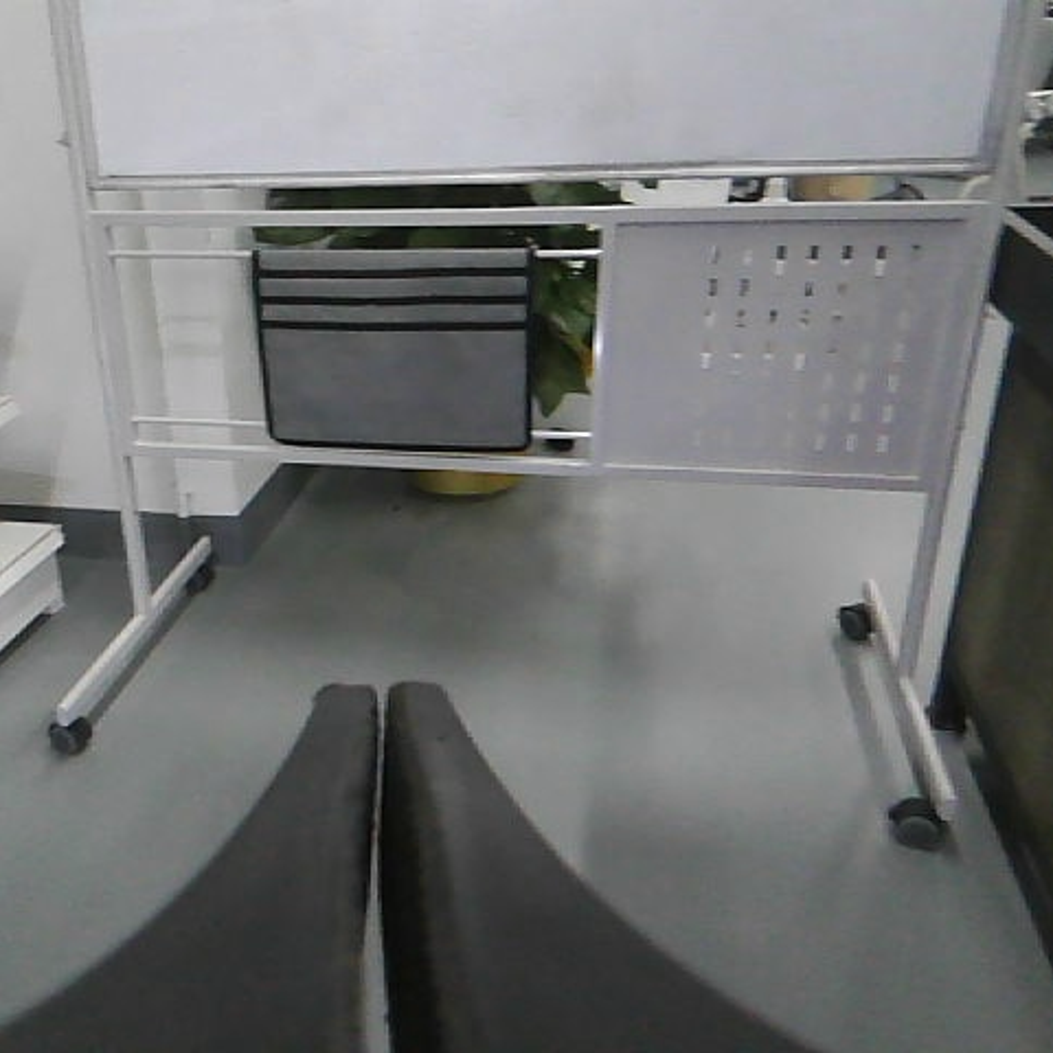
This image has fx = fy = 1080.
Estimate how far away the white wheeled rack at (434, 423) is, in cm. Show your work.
True size ≈ 121.6 cm
Edges: (108, 423), (961, 423)
Apparent size = 961 - 108 = 853 px
Distance from the camera = focal length · true size / apparent size = 1080 · 121.6 / 853 = 154.0 cm
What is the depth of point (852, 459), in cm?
146.9
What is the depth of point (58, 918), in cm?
134.9
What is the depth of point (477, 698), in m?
1.73
